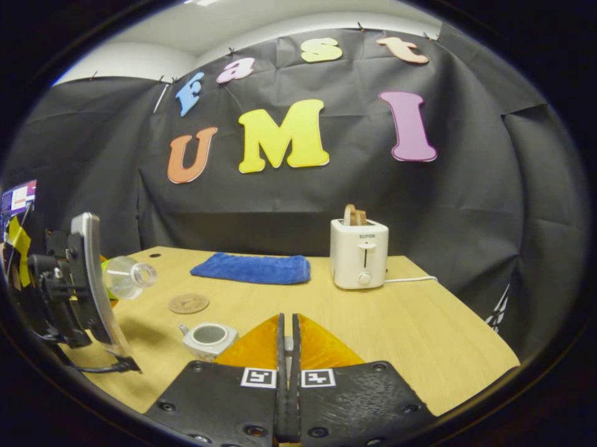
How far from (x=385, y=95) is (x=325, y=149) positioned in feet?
1.08

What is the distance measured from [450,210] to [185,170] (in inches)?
45.08

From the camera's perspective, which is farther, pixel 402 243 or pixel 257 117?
pixel 257 117

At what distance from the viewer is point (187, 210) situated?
2.716 feet

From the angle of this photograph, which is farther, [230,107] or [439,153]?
[230,107]

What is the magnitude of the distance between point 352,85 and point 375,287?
0.81 m

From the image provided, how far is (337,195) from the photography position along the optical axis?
0.64m

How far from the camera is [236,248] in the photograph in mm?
780

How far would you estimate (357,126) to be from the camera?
587 millimetres

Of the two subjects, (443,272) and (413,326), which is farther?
(443,272)

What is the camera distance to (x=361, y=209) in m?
0.62

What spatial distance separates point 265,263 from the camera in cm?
58.0

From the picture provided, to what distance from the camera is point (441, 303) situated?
0.30 metres

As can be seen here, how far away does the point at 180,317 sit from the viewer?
0.942ft

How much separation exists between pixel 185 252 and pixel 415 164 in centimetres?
97.3

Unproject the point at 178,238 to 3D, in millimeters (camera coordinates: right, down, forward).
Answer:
(-615, 81, 879)

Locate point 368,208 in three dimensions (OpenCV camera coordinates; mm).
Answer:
(229, -55, 619)

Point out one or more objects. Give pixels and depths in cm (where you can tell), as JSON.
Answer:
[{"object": "light wooden table", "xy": [439, 347]}, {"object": "white toaster", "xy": [359, 253], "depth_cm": 41.4}, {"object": "teapot", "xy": [209, 338], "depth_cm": 19.0}, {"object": "bottle", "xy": [128, 277]}, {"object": "folded blue cloth", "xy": [252, 268], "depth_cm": 54.7}, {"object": "round brown coaster", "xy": [188, 303], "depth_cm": 34.1}]
